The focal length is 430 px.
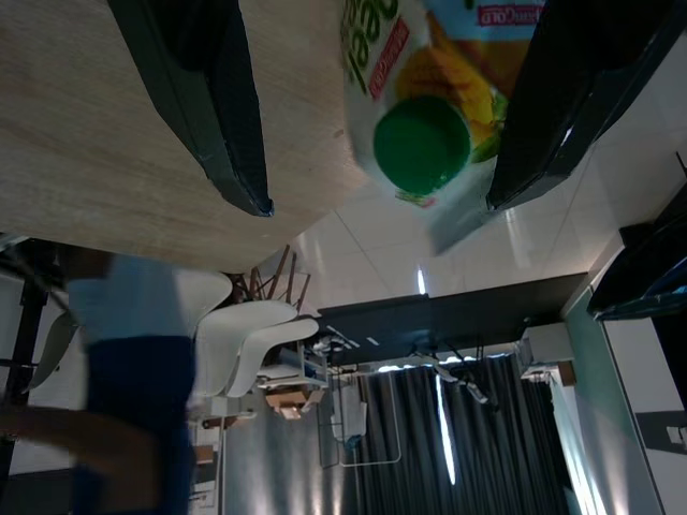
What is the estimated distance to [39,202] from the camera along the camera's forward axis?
1.418 ft

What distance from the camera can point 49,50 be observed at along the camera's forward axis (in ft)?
0.877

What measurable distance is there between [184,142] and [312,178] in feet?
1.175

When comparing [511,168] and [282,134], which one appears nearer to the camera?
[511,168]

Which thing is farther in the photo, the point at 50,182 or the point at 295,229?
the point at 295,229

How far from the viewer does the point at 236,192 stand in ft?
0.311

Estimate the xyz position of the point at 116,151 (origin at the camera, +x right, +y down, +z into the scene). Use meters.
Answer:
(-0.195, -0.095, 0.367)

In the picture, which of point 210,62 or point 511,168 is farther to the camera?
point 511,168

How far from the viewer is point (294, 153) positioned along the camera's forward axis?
1.283 ft

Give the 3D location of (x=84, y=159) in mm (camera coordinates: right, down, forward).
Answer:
(-228, -90, 374)

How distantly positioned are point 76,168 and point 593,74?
1.414 ft

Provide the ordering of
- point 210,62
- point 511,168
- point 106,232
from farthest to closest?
point 106,232, point 511,168, point 210,62

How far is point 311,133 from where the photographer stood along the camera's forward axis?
1.202 feet

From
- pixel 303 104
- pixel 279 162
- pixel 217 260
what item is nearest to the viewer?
pixel 303 104

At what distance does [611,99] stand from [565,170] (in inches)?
0.74

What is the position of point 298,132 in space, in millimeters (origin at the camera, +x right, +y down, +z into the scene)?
(-36, -110, 363)

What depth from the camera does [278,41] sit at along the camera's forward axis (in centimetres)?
27.4

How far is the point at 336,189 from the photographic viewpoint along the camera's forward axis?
0.454m

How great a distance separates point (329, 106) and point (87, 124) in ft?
0.628

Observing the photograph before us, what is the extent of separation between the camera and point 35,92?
0.983ft

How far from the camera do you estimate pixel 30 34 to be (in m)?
0.258

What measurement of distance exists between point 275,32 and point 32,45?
0.152 metres

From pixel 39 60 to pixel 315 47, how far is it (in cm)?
18.0
